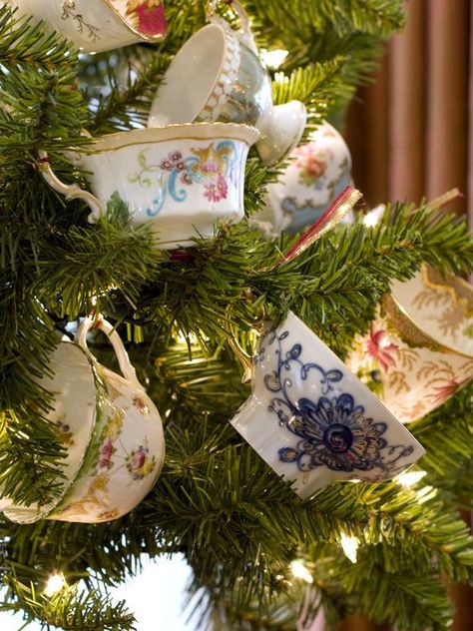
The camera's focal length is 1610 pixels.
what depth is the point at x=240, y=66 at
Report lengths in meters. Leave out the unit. 0.794
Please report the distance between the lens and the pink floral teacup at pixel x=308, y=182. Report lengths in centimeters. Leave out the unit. 94.5
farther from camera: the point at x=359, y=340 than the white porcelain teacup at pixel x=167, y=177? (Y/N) Y
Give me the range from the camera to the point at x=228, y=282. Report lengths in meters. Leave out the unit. 0.717
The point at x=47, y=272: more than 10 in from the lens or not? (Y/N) Y
